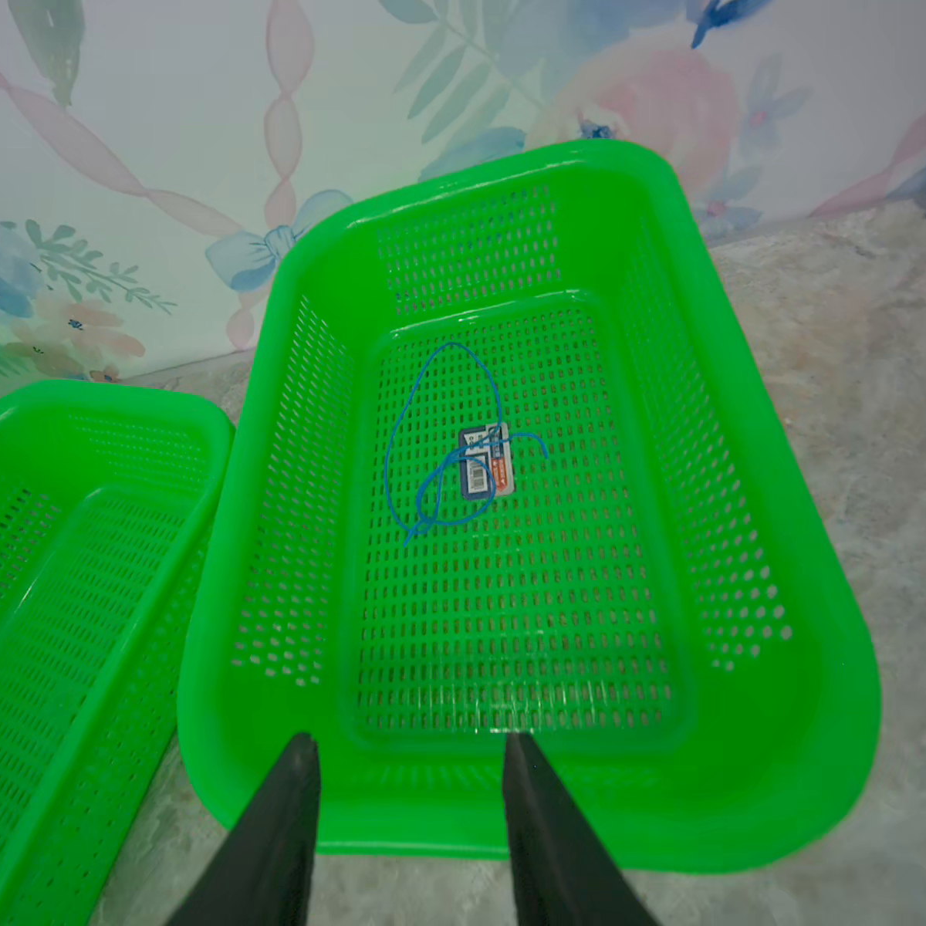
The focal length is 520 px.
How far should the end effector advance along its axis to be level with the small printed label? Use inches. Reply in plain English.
Depth-wise, along the approach, the small printed label lies in front of the fingers by 10.4 inches.

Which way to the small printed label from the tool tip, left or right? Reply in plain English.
Horizontally, the small printed label is offset from the gripper to the right.

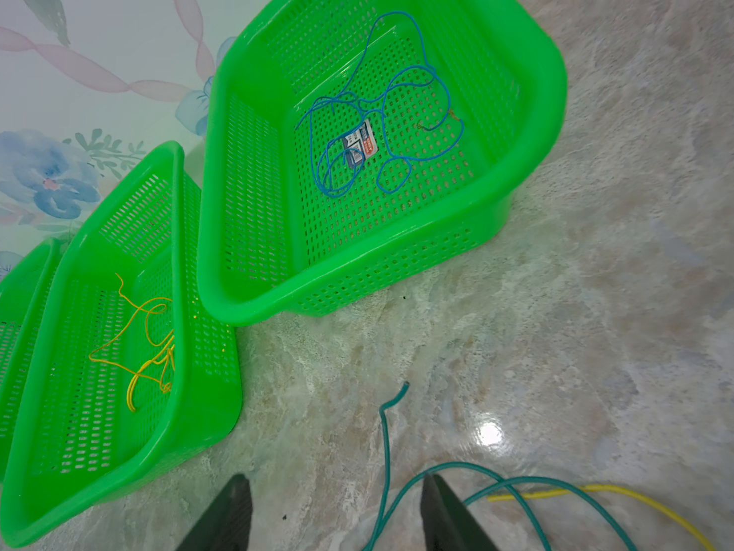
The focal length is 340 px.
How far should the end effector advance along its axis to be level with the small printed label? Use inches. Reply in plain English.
Depth-wise, along the approach, the small printed label lies in front of the fingers by 13.4 inches.

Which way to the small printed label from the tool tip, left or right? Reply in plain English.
Horizontally, the small printed label is offset from the gripper to the right.

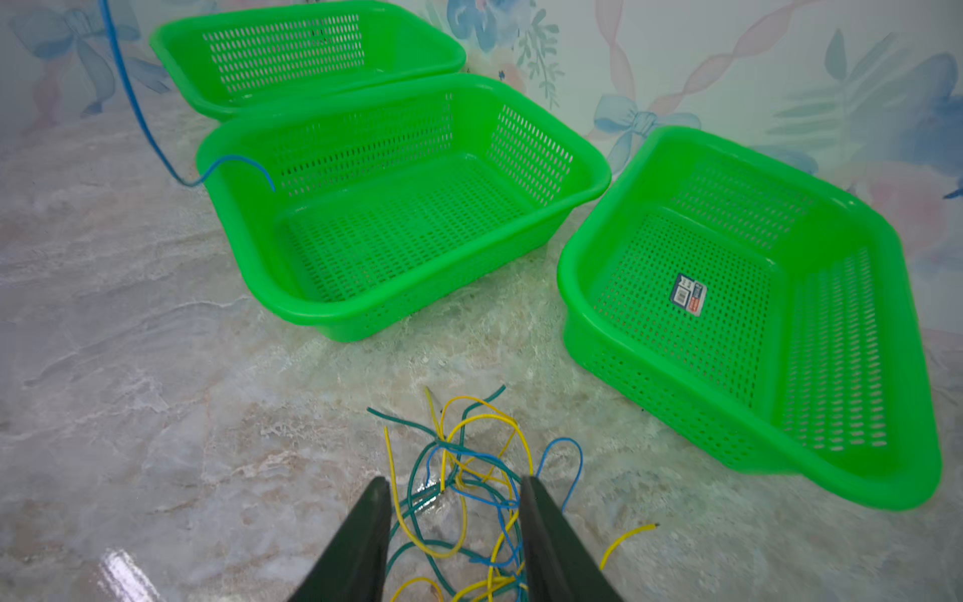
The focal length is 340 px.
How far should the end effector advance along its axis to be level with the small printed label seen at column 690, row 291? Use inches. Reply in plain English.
Depth-wise, along the approach, the small printed label seen at column 690, row 291 lies in front of the fingers by 12.6 inches.

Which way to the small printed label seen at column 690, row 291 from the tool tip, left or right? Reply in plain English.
Horizontally, the small printed label seen at column 690, row 291 is offset from the gripper to the right.

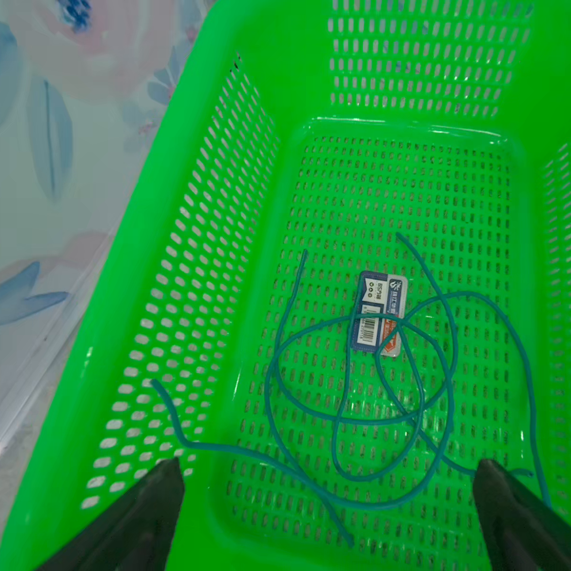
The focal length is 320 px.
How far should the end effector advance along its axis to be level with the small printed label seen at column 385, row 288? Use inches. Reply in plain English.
Depth-wise, along the approach, the small printed label seen at column 385, row 288 lies in front of the fingers by 5.7 inches.

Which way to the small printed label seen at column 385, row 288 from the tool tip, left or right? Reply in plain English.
Horizontally, the small printed label seen at column 385, row 288 is offset from the gripper to the right.

